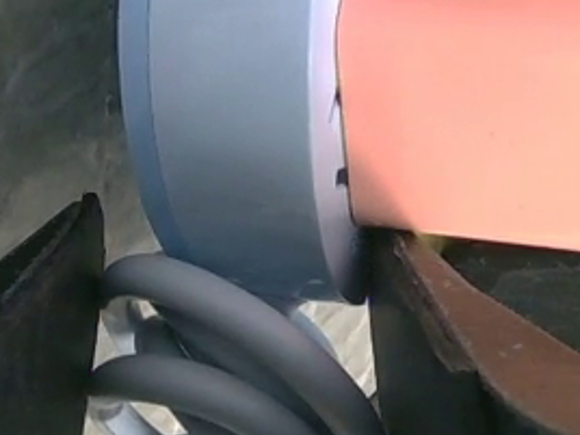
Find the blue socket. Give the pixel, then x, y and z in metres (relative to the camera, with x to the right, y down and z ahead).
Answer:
[239, 16], at (-0.007, -0.027, 0.111)

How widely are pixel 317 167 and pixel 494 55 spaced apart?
28 millimetres

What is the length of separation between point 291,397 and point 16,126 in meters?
0.067

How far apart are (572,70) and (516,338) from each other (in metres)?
0.037

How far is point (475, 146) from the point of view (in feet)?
0.385

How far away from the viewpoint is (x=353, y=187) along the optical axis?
0.422ft

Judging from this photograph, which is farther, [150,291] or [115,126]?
[115,126]

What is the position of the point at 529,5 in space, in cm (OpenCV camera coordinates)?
(3.1, -2.7, 10.8)

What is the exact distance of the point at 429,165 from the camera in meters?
0.122

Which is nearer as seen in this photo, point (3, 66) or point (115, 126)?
point (3, 66)

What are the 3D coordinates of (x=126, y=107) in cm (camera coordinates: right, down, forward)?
(-2.4, -1.6, 12.2)

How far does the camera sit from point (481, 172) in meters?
0.119

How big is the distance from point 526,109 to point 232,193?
4.3 cm

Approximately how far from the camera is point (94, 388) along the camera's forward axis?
133 millimetres

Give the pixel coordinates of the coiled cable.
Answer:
[239, 418]

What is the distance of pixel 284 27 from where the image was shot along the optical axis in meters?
0.110

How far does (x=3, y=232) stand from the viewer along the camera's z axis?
0.158 meters

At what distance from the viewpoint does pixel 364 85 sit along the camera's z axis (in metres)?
0.118
